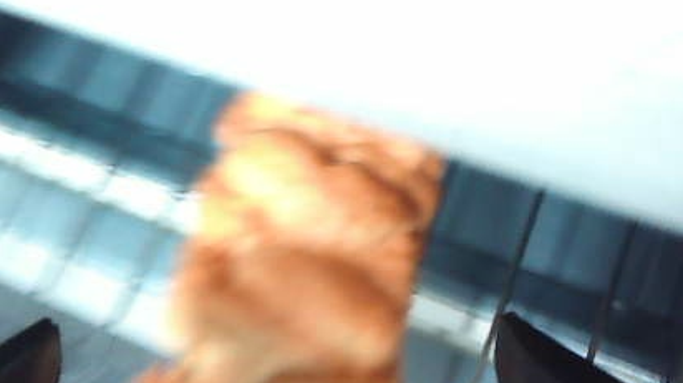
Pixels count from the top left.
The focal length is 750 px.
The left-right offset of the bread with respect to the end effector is 0.3 centimetres right.
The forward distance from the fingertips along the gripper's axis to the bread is 2.3 centimetres.
